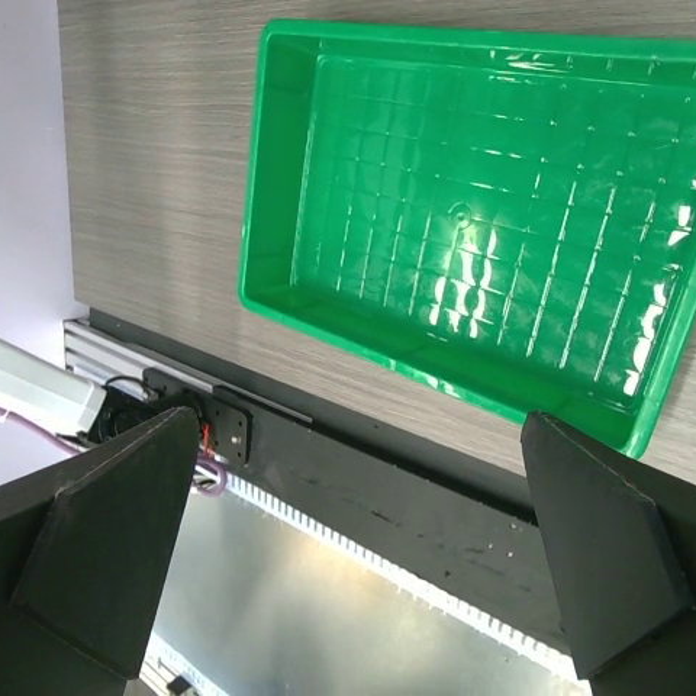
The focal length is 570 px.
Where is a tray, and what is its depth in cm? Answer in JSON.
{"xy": [492, 213], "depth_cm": 44.0}
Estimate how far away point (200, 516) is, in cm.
75.3
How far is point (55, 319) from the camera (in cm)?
84.6
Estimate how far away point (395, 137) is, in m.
0.476
